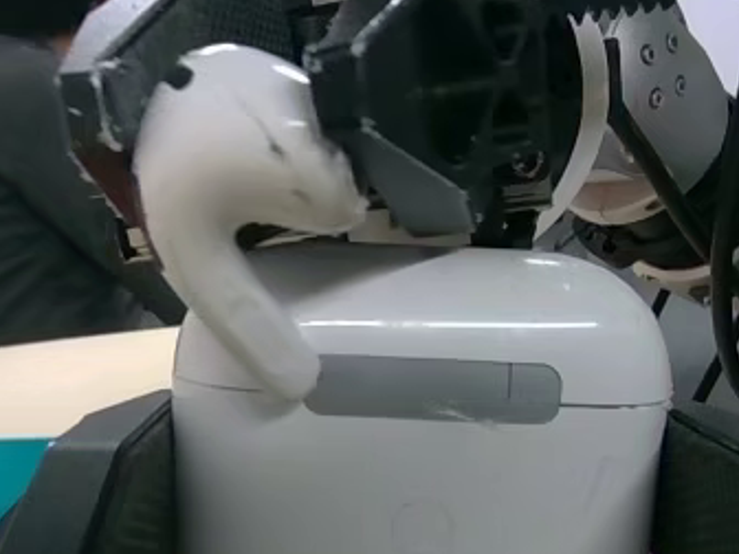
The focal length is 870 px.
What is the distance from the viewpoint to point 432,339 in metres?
0.083

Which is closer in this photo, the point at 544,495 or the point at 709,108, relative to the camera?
the point at 544,495

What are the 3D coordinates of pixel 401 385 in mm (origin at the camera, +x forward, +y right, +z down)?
(82, 3, 10)

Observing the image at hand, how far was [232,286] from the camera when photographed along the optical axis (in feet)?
0.256

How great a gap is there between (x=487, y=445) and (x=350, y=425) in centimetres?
1.3

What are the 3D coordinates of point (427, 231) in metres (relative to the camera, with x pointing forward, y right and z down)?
(0.092, 0.006, -0.005)

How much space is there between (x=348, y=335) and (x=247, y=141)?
0.022 meters

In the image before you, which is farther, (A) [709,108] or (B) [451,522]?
(A) [709,108]

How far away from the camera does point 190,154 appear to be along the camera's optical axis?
7.1 centimetres

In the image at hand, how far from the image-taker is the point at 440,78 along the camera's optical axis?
8.9cm

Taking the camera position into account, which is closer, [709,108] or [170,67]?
[170,67]

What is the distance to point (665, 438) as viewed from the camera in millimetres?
89

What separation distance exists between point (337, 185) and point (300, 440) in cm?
2.5

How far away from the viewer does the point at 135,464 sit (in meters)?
0.076

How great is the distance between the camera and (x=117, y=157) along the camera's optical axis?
2.91 inches

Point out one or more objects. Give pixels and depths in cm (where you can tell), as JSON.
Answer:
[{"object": "seated person", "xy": [45, 168]}, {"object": "white case", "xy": [416, 473], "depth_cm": 8.3}]

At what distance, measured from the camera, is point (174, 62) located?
0.085m
